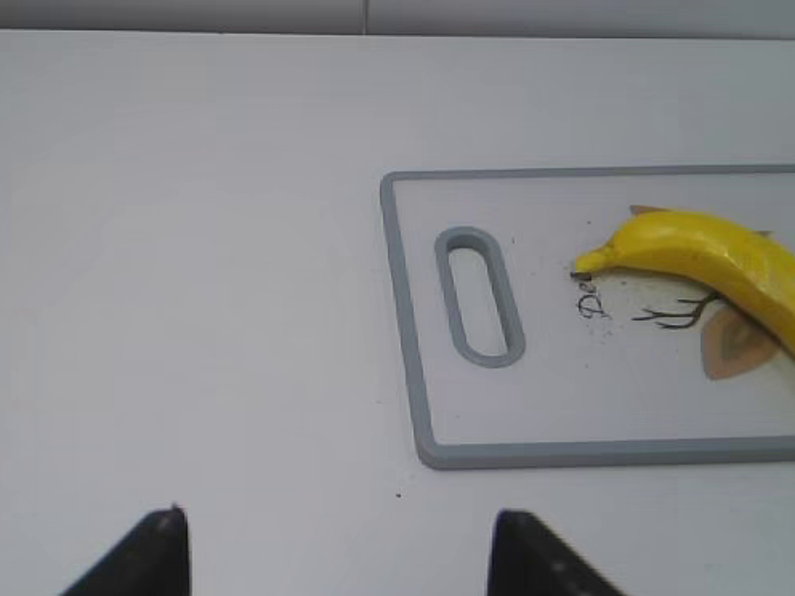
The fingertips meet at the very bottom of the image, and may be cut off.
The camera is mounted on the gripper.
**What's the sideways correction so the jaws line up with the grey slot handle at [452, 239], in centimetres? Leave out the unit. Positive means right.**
7.6

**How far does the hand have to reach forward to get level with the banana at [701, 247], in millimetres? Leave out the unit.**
343

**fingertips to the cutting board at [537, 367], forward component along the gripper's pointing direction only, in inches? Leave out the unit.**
11.7

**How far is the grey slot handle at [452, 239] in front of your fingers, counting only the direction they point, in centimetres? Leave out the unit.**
38.5

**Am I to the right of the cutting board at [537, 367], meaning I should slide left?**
No

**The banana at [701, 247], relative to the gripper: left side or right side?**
right

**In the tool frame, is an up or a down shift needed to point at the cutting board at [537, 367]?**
down

